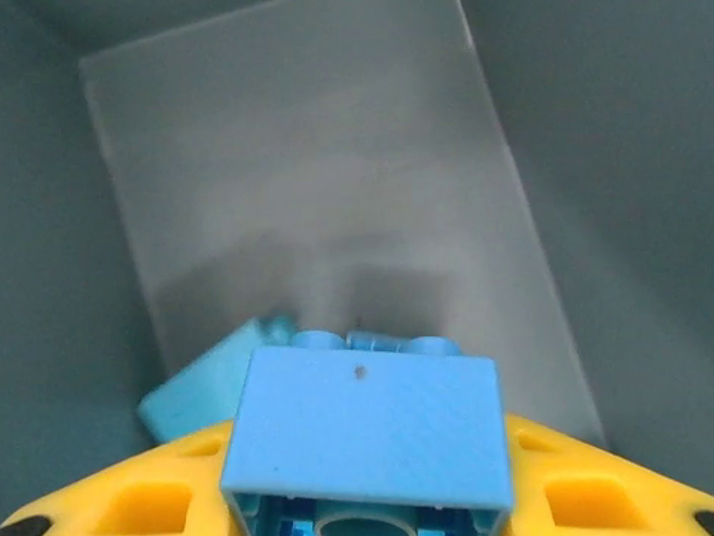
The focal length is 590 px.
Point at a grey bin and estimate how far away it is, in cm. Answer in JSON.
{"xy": [515, 113], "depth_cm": 18.1}
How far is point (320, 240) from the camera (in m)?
0.19
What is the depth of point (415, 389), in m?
0.07
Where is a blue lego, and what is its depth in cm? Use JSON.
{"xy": [366, 474], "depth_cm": 5.8}
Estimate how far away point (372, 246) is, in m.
0.19
